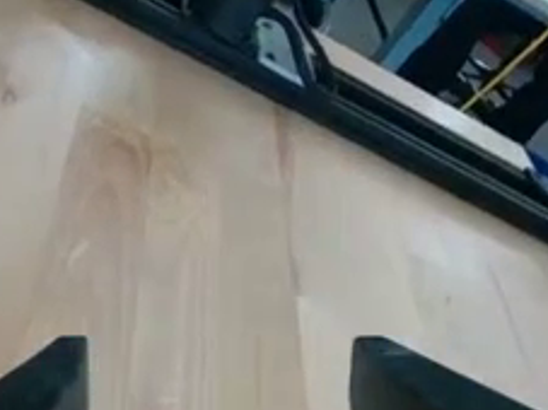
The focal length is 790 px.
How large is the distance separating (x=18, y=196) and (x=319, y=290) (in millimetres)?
180

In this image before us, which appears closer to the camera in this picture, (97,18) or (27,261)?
(27,261)

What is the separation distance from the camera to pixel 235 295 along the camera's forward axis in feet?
1.313

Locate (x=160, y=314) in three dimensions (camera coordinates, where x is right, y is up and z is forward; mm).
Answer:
(-53, -51, 357)

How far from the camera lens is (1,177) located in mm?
359

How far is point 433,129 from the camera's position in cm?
69.1

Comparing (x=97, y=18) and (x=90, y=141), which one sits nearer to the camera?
(x=90, y=141)

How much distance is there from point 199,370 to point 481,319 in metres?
0.252

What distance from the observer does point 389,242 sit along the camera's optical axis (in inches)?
21.27

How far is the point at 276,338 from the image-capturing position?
0.396 meters

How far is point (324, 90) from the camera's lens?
612mm

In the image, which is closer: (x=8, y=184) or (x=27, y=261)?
(x=27, y=261)

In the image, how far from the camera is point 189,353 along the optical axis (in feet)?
1.148

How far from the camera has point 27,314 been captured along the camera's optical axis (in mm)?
309

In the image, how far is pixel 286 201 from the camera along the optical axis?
1.643ft

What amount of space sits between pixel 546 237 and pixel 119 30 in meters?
0.399

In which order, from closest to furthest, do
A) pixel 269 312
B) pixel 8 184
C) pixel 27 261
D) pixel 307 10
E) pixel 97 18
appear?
pixel 27 261
pixel 8 184
pixel 269 312
pixel 97 18
pixel 307 10

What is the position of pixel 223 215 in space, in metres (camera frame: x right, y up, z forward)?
(-0.030, -0.006, 0.447)

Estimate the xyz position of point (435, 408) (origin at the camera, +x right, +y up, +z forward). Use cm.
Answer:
(1.6, -2.1, 8.5)

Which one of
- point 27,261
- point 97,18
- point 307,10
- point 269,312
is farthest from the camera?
point 307,10

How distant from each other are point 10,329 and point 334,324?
0.632ft

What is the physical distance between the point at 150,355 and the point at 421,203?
329 mm

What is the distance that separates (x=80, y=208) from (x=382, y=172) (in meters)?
0.296
